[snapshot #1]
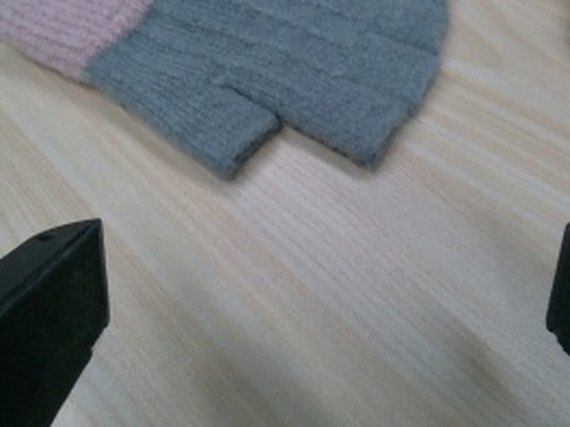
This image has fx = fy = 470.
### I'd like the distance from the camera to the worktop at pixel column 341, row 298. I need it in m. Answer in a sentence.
The worktop at pixel column 341, row 298 lies at roughly 0.126 m from the camera.

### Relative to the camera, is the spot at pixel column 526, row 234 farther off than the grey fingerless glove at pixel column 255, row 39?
no

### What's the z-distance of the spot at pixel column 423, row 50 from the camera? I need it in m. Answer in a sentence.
Looking through the camera, the spot at pixel column 423, row 50 is about 0.162 m away.

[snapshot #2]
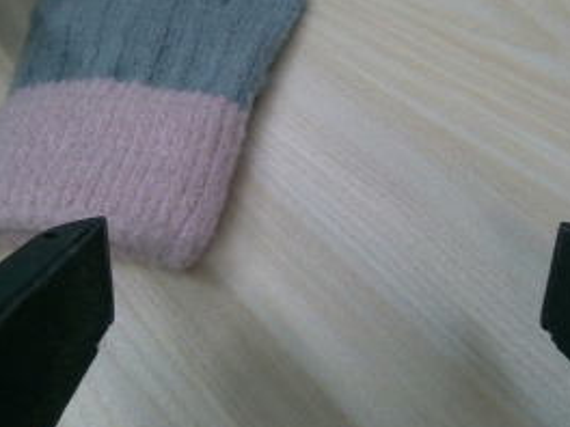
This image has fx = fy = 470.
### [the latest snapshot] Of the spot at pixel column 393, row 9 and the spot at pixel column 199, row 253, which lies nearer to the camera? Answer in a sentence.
When the spot at pixel column 393, row 9 and the spot at pixel column 199, row 253 are compared by distance to the camera, the closer is the spot at pixel column 199, row 253.

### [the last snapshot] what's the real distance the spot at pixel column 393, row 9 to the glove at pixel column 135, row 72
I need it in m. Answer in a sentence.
The straight-line distance between the spot at pixel column 393, row 9 and the glove at pixel column 135, row 72 is 0.096 m.

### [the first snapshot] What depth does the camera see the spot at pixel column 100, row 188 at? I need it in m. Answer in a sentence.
The spot at pixel column 100, row 188 sits 0.147 m from the camera.

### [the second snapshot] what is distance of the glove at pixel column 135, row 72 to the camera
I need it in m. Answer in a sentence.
The z-distance from the camera to the glove at pixel column 135, row 72 is 0.150 m.

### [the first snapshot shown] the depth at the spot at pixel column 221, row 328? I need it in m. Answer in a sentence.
The camera is separated from the spot at pixel column 221, row 328 by 0.124 m.

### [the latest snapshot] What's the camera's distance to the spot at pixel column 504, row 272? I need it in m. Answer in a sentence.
The distance from the camera to the spot at pixel column 504, row 272 is 0.126 m.

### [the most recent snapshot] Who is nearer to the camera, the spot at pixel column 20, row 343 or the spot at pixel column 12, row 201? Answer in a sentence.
In the depth comparison of the spot at pixel column 20, row 343 and the spot at pixel column 12, row 201, the closer one is the spot at pixel column 20, row 343.

